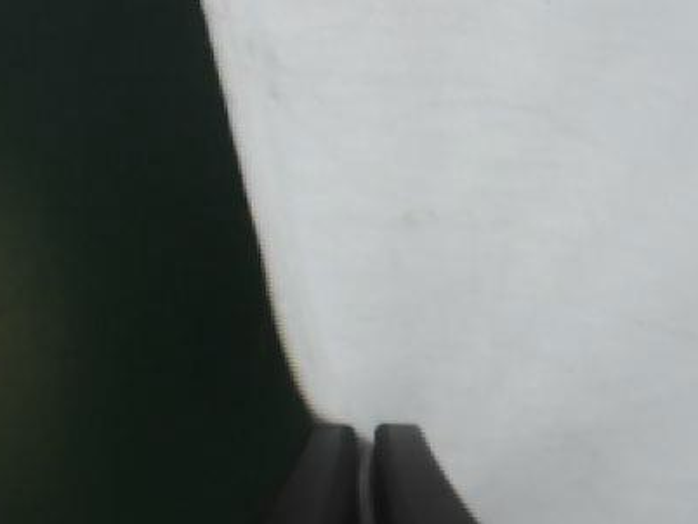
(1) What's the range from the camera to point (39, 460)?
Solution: 9.4 in
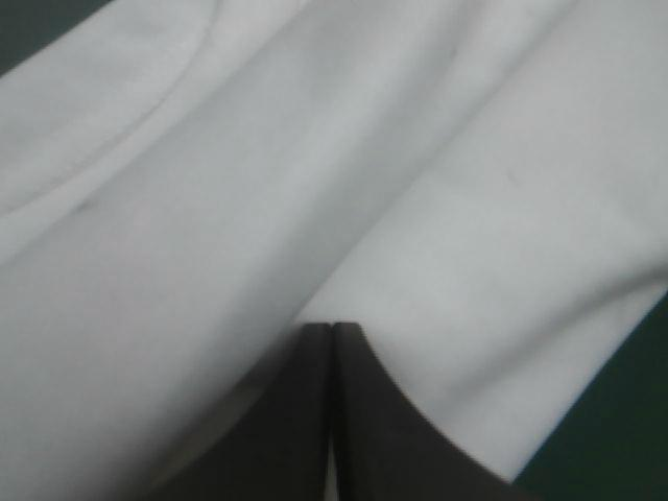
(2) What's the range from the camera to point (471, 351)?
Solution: 5.3 in
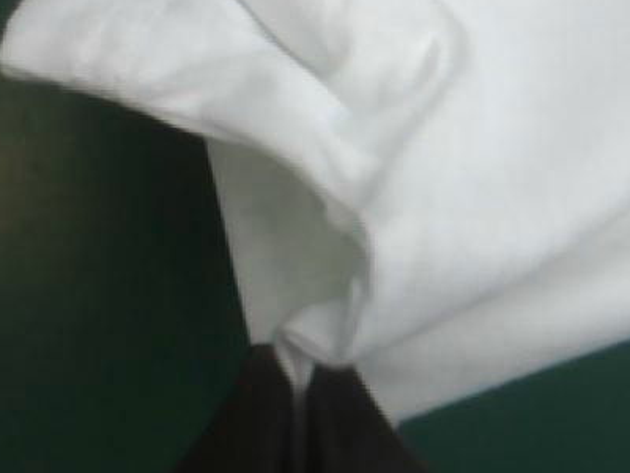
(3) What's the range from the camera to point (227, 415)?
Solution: 3.7 in
